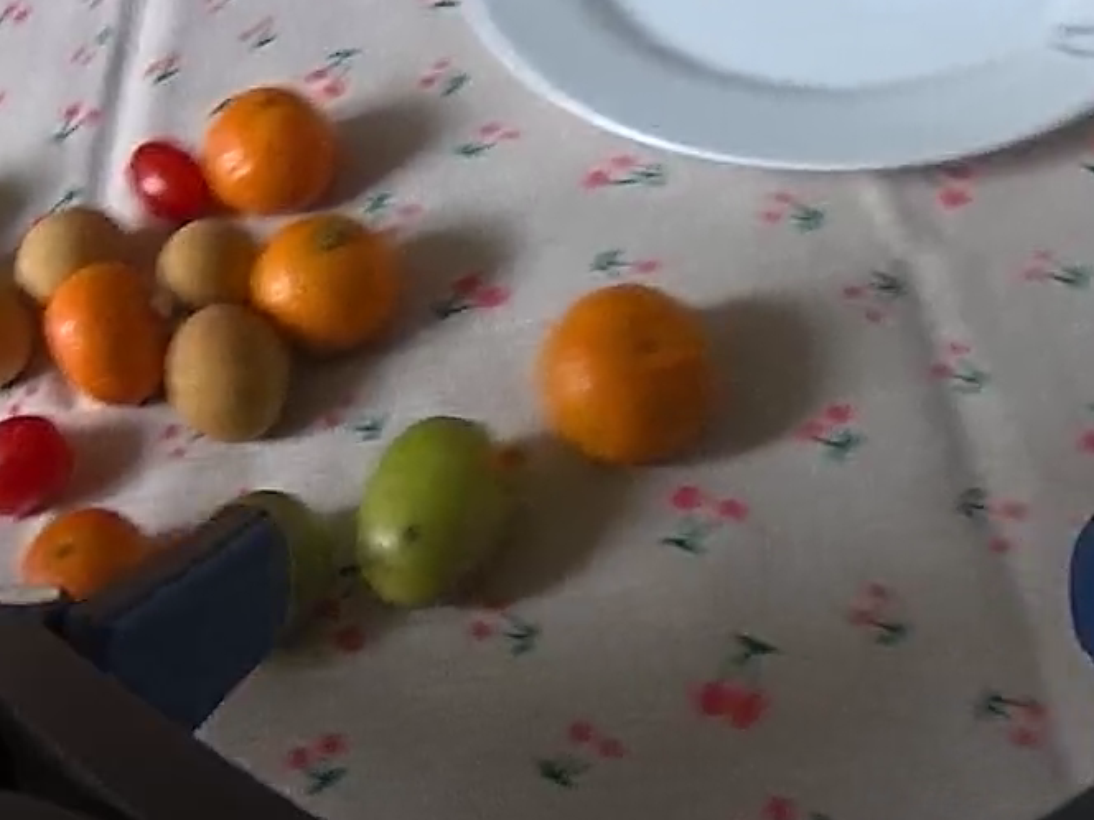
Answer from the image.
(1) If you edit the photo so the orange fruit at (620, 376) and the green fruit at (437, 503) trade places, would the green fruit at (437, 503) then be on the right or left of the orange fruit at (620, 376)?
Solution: right
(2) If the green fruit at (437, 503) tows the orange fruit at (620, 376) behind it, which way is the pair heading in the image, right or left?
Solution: left
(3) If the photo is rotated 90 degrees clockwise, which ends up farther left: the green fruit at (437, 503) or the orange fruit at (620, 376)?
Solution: the green fruit
